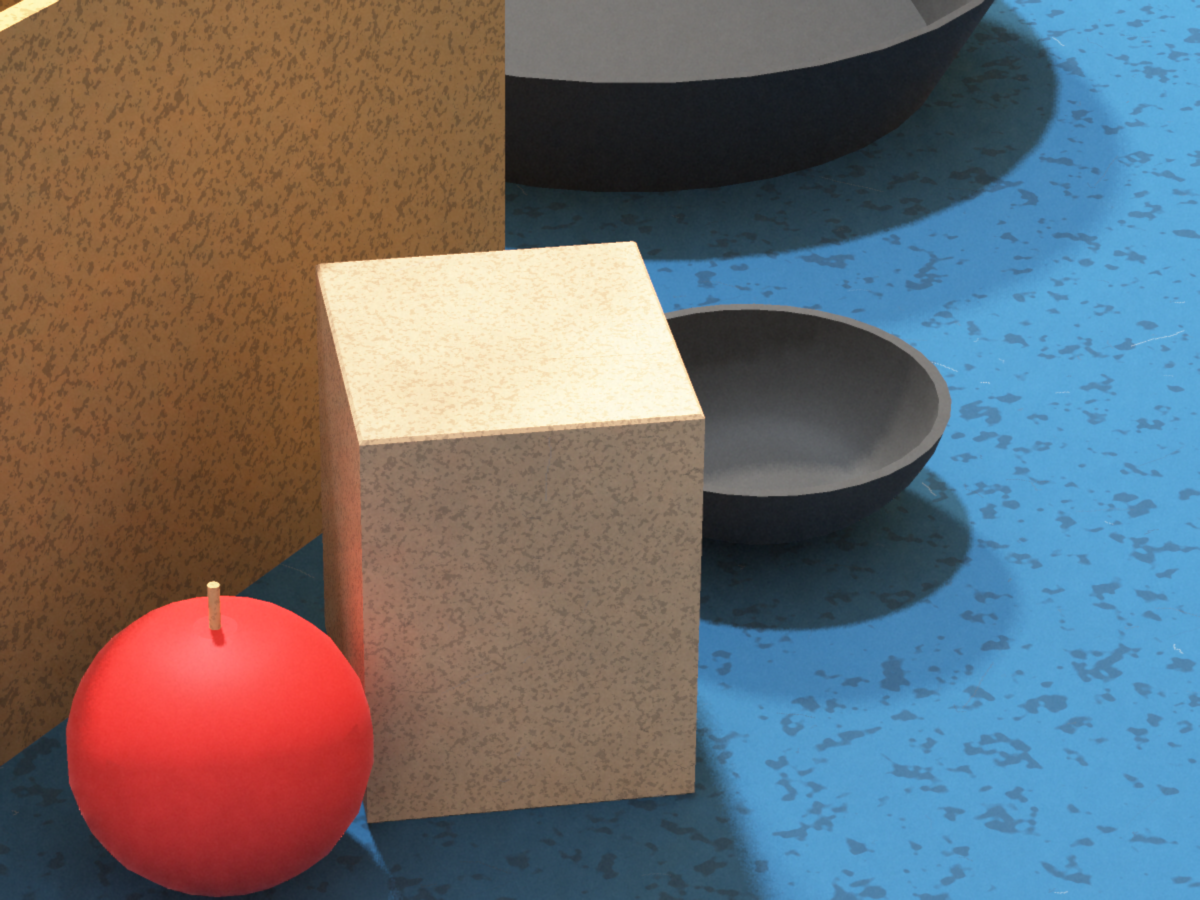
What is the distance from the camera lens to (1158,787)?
890mm

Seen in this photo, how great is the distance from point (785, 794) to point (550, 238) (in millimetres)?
266

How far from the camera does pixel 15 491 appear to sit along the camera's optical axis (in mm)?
867

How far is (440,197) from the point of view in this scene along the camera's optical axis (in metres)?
0.978

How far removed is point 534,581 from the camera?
2.789 ft

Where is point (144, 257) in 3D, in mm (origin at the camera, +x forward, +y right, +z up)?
(882, -99, 42)

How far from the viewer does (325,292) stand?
34.68 inches

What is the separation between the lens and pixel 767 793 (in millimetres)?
886

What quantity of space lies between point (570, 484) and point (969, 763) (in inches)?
4.79

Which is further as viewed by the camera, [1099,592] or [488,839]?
[1099,592]

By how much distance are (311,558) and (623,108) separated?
19.4cm

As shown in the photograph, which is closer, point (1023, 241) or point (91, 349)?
point (91, 349)

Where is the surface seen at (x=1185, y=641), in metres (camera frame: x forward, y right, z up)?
(0.940, 0.135, -0.044)

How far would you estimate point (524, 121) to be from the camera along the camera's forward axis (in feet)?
3.643

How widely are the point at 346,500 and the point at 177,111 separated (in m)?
0.092

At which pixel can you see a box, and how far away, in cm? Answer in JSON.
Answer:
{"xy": [511, 527], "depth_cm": 84.2}

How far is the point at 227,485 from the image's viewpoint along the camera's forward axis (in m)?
0.936

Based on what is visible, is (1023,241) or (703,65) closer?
(1023,241)
